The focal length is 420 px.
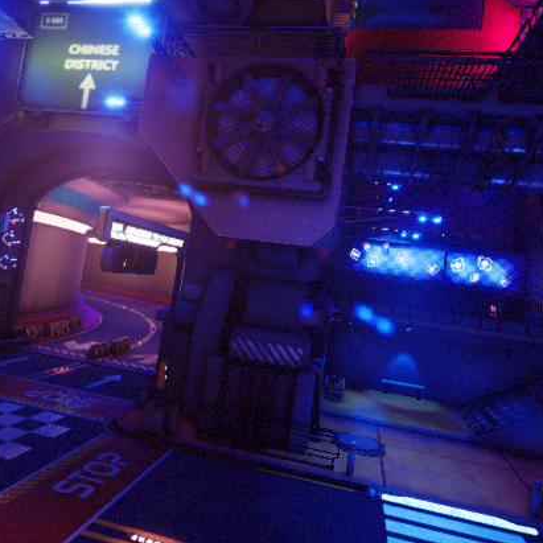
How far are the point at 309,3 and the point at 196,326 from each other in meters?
15.2

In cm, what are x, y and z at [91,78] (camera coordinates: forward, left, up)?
(2016, 879, 948)

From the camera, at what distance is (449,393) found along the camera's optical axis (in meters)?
25.1

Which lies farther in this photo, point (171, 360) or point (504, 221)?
point (504, 221)

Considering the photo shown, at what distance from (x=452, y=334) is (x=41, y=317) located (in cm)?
2731

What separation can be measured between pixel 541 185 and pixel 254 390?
1250 centimetres

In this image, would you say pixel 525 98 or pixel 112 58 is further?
pixel 112 58

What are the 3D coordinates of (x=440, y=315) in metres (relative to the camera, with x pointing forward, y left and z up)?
(25.41, -10.08, -2.53)

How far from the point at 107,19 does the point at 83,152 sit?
23.5ft

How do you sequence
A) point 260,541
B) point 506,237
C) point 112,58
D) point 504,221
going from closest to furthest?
1. point 260,541
2. point 112,58
3. point 504,221
4. point 506,237

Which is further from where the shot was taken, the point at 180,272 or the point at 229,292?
the point at 229,292

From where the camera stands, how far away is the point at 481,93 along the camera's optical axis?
12.9 metres

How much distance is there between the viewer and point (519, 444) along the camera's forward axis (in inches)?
728

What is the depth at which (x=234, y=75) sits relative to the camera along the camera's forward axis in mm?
13230

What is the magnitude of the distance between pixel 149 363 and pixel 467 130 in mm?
21150

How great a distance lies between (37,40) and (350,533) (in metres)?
25.1

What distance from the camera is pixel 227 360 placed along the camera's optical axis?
53.9 ft

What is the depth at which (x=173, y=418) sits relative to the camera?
1530 cm

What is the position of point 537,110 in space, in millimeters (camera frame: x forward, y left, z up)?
(12619, -8082, 4931)

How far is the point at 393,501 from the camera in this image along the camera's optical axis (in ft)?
43.1

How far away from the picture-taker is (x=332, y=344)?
26537 millimetres

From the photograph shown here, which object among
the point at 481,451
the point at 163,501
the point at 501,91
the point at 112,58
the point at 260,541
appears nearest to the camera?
the point at 260,541

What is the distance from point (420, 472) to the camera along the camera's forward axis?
15189mm
